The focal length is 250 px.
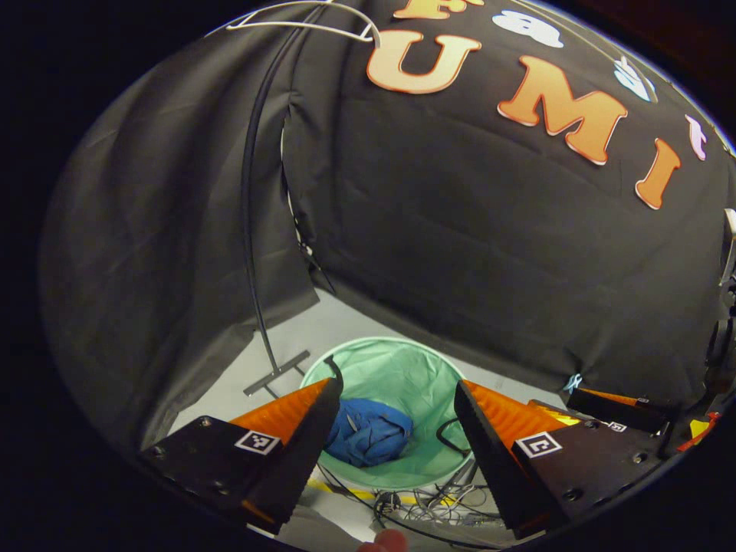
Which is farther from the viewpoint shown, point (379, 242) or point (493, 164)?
point (379, 242)

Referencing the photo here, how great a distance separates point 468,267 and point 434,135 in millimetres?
490

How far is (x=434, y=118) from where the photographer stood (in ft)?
1.75

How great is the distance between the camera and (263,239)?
784mm

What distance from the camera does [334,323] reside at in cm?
94.2

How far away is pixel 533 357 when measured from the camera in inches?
33.30

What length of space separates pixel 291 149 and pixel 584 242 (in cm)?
102.9

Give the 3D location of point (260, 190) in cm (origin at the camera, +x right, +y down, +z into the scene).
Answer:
(-36.3, -31.5, 71.0)

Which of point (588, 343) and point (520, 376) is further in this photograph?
point (520, 376)

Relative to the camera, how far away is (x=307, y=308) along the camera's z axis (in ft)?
3.23

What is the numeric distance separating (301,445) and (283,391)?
0.74 m

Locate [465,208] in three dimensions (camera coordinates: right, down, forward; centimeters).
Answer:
(28.2, -22.9, 65.3)

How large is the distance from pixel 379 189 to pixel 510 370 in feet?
3.40

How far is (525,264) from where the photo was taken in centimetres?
66.4

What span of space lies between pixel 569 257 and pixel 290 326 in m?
1.02

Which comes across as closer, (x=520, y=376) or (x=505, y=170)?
(x=505, y=170)

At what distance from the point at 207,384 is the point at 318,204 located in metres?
0.84

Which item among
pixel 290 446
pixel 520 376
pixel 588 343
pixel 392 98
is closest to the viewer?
pixel 290 446

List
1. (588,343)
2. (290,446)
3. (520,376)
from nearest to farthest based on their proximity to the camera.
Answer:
(290,446)
(588,343)
(520,376)

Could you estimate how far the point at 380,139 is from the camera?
0.64 metres

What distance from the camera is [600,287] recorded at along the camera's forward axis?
0.56 meters

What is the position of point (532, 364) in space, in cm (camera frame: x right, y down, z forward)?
(73.6, 46.6, 86.6)

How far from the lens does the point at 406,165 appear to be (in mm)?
651
